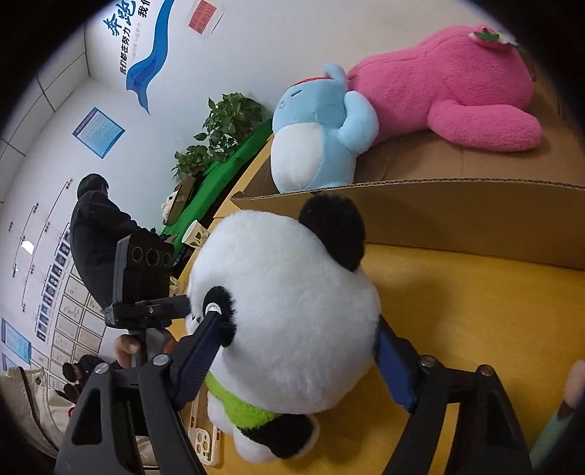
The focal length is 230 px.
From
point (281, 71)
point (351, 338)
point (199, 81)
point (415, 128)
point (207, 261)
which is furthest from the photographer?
point (199, 81)

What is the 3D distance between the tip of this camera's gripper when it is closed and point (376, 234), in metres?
0.10

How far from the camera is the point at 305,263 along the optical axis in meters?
0.11

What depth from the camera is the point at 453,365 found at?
10.3 centimetres

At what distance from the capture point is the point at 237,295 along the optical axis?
4.15 inches

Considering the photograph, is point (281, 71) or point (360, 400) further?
point (281, 71)

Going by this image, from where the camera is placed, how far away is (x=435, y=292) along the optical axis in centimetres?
13.8

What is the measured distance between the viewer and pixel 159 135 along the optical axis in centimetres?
189.4

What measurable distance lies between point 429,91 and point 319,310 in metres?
0.27

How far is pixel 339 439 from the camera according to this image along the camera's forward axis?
0.12 meters

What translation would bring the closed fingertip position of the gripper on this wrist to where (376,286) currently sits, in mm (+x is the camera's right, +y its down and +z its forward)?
(68, -8, 48)

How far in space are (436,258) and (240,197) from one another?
25.1cm

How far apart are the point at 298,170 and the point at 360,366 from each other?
0.21 m

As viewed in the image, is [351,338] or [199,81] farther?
[199,81]

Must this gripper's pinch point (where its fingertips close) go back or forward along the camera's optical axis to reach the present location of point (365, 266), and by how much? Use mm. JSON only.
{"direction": "forward", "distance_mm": 67}

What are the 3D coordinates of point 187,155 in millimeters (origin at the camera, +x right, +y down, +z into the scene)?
(-1082, -990, 1983)

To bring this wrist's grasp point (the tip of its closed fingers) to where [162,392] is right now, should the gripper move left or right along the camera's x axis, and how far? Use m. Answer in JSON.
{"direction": "left", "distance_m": 0.043}

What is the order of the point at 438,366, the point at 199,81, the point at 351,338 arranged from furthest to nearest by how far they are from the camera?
1. the point at 199,81
2. the point at 351,338
3. the point at 438,366

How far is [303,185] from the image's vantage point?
0.811 ft

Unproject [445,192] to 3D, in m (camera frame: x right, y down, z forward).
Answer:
(0.086, -0.034, 0.104)

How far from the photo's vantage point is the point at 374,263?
19.1 cm

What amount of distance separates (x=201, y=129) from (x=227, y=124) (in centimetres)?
81.1

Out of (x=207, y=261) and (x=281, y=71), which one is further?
(x=281, y=71)

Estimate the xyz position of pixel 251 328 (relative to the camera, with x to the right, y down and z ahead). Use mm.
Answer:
(-19, 35, 98)

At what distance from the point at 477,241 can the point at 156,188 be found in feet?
8.47

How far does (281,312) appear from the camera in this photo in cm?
9.7

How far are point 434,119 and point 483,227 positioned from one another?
16.5cm
